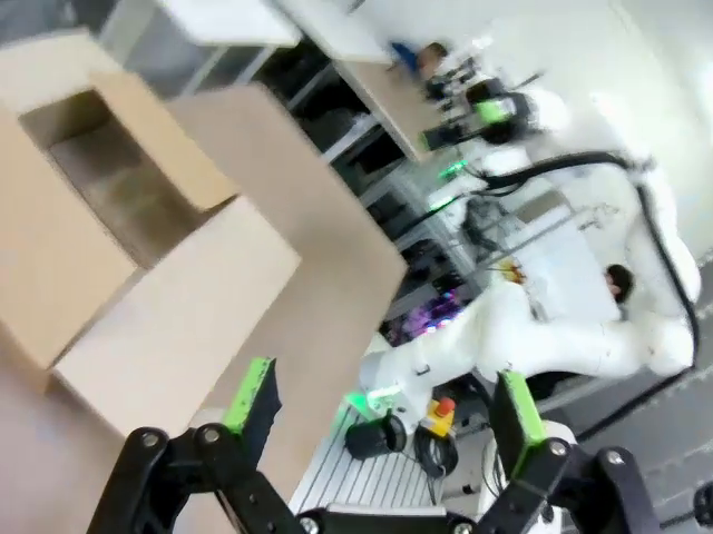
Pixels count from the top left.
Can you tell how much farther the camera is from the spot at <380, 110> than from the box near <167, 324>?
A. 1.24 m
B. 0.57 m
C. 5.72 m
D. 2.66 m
A
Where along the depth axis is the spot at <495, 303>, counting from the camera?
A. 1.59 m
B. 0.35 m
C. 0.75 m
C
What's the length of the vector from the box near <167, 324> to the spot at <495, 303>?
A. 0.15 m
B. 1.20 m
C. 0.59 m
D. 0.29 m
C
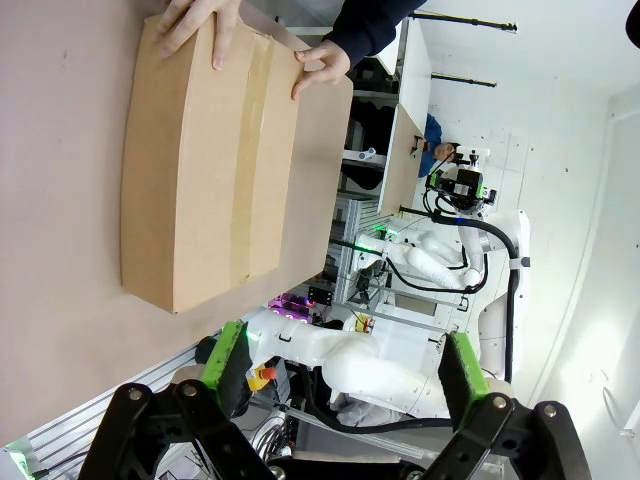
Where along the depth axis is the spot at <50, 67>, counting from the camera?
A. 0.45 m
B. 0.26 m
B
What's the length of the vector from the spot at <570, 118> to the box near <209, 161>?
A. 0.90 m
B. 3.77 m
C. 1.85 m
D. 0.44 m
B
